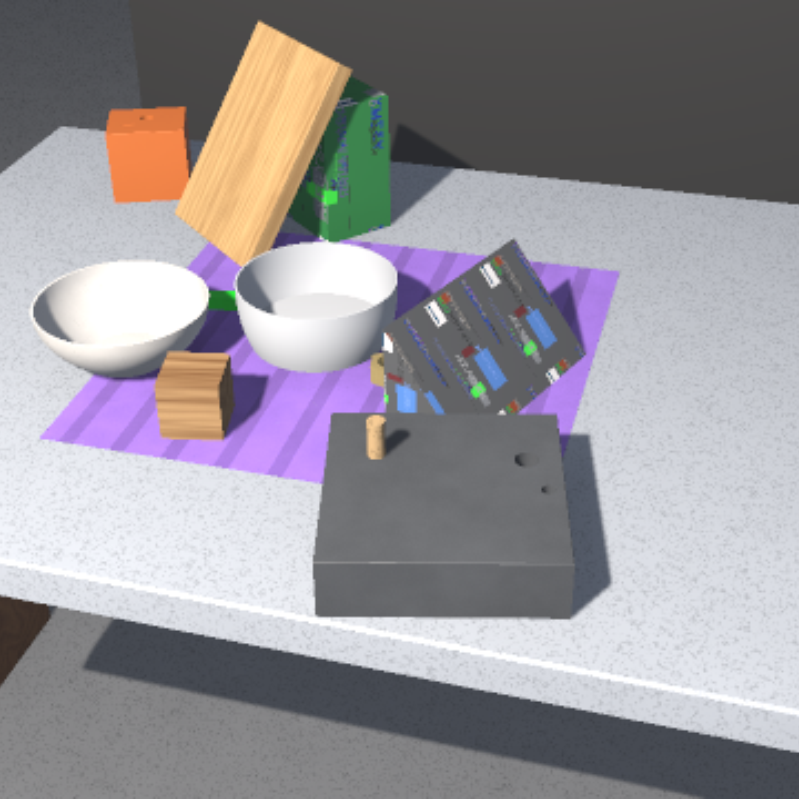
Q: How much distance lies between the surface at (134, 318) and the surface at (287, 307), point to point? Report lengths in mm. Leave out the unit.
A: 112
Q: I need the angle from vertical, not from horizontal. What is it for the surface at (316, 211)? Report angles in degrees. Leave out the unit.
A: 0
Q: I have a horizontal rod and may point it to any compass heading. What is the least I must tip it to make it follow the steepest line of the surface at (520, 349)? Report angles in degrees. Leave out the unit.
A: 49
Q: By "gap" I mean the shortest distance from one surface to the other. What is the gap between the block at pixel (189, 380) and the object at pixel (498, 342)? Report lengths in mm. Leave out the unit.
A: 103
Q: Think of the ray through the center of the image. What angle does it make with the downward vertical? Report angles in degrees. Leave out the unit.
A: 57
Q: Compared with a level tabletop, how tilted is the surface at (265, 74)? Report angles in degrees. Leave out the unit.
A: 58
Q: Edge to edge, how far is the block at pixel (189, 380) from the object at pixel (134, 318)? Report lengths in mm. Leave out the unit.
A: 14
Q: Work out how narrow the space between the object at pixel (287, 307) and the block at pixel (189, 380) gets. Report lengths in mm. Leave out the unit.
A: 47
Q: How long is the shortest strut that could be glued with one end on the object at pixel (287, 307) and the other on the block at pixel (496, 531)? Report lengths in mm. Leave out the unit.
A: 100
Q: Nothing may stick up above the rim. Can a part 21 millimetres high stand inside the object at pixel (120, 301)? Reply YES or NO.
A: YES
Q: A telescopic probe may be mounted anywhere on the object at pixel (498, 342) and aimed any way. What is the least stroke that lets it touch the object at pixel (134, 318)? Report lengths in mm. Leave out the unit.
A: 144
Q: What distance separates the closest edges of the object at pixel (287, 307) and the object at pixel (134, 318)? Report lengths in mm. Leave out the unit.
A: 18
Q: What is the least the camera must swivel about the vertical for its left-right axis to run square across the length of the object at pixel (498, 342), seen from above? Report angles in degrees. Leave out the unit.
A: 37
